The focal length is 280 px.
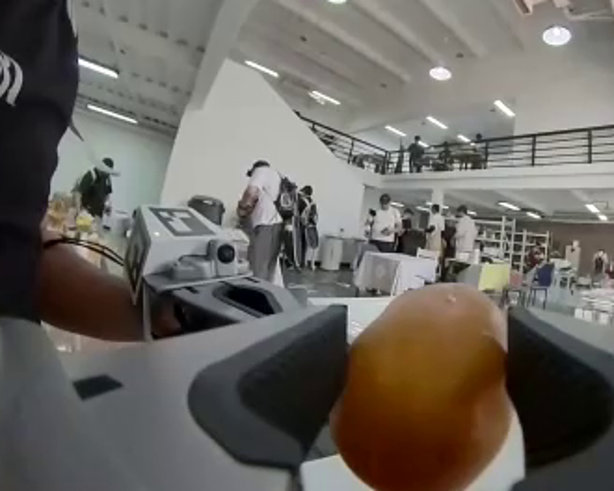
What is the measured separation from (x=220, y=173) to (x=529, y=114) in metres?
3.440

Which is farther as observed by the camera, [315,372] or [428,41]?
[428,41]

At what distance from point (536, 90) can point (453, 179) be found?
4.750 ft

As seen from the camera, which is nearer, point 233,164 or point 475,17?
point 475,17

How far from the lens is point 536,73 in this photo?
1.848m

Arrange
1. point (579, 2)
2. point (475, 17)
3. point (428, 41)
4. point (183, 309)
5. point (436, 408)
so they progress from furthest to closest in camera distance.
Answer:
point (428, 41)
point (475, 17)
point (579, 2)
point (183, 309)
point (436, 408)

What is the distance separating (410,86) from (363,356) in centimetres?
412.5

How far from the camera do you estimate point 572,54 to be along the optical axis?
1472 millimetres

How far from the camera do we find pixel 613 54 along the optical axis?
1121 millimetres

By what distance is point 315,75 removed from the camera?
3810 millimetres

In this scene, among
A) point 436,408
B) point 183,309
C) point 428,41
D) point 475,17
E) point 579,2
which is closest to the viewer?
point 436,408

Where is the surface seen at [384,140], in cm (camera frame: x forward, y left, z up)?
(408.5, -114.4, 163.4)

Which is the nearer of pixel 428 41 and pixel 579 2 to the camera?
pixel 579 2

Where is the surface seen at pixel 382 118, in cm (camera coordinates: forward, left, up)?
(378.6, -103.4, 188.1)

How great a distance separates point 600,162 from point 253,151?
3683 mm

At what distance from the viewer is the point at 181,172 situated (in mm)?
2947

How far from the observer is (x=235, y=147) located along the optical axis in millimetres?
3170

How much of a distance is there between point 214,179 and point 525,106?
3485 millimetres

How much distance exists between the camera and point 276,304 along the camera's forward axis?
0.207 m

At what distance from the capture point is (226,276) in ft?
0.829

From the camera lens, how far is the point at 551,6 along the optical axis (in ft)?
3.946

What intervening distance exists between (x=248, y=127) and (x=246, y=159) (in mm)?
377

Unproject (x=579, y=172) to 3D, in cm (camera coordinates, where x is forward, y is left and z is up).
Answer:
(168.8, -245.0, 55.4)
